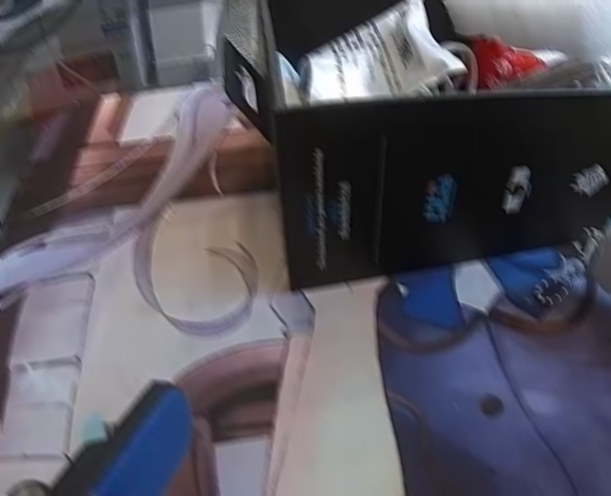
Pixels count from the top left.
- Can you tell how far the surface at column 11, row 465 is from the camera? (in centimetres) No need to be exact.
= 14
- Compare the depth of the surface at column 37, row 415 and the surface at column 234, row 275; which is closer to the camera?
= surface at column 37, row 415
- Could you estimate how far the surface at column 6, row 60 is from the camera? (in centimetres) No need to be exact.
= 37
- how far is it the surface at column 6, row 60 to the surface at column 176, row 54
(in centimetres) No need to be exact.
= 18
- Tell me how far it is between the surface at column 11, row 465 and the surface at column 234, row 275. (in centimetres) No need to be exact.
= 11
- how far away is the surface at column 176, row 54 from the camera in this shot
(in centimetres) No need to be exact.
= 34
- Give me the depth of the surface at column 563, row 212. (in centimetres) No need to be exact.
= 18
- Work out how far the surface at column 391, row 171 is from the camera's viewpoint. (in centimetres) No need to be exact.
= 15
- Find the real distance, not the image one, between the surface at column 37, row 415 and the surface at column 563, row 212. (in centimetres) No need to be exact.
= 20
